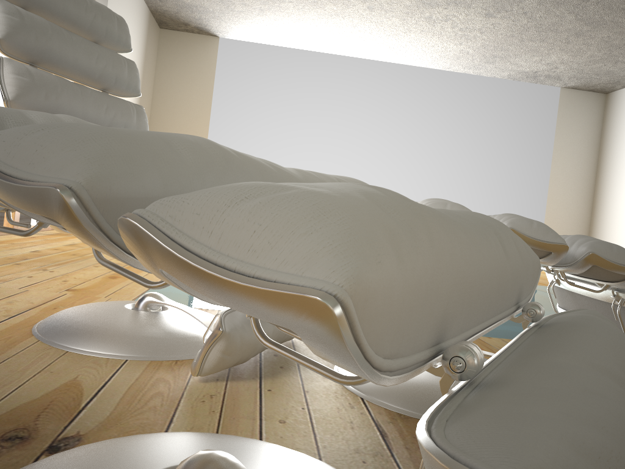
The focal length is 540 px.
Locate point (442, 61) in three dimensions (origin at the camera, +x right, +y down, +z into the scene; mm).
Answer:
(1616, -1954, 6742)

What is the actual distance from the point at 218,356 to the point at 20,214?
3.28m

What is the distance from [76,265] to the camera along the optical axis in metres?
2.55

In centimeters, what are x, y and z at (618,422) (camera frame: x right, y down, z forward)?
(14, 10, 25)

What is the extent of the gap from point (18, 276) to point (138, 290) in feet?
1.52

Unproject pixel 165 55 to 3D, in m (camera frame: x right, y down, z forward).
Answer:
(-1.84, -2.04, 6.77)

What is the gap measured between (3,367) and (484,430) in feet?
3.66

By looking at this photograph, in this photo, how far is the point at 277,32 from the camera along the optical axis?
6.39 metres

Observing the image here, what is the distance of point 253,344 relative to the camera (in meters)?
1.20

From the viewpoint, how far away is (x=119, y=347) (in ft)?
4.06

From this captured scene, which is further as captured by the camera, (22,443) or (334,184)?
(22,443)

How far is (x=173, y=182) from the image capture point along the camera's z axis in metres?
0.34

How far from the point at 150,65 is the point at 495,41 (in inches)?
156

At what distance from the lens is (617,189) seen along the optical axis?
685cm

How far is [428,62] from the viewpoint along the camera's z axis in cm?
686

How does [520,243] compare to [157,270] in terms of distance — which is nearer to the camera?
[157,270]

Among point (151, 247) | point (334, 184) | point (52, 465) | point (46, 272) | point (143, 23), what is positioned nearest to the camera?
point (151, 247)

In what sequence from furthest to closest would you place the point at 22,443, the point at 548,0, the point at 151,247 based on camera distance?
the point at 548,0 → the point at 22,443 → the point at 151,247

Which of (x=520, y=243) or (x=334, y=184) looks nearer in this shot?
(x=334, y=184)

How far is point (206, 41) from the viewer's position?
268 inches

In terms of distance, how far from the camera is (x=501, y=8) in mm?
4963

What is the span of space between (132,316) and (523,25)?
5130 mm
